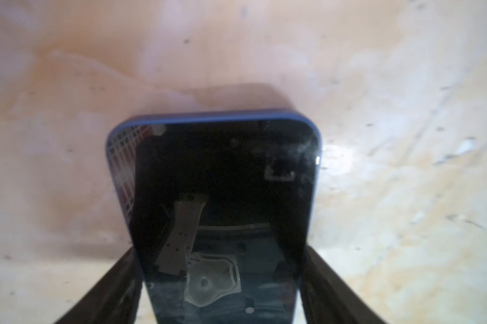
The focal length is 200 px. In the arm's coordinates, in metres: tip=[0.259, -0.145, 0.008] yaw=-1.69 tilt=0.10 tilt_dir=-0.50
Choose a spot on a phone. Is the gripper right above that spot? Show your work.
Phone: pixel (215, 176)
Spot straight below the gripper: (219, 259)
Gap right in the picture ≈ -0.001 m
Gap up in the picture ≈ 0.046 m
Picture right, in the arm's axes = (cos(yaw), sin(yaw)) = (cos(-1.69), sin(-1.69)) = (-0.119, -0.993)
Picture up, in the arm's axes = (-sin(yaw), cos(yaw)) = (0.993, -0.119)
Move = gap right × picture right + gap up × picture up = -0.001 × (-0.119, -0.993) + 0.046 × (0.993, -0.119) = (0.046, -0.004) m
New position = tip + move = (0.259, -0.145) + (0.046, -0.004) = (0.305, -0.149) m
Length of the move = √(0.046² + (-0.004)²) = 0.046 m
Lined up (within 0.02 m)? 0.046 ≥ 0.02, so no
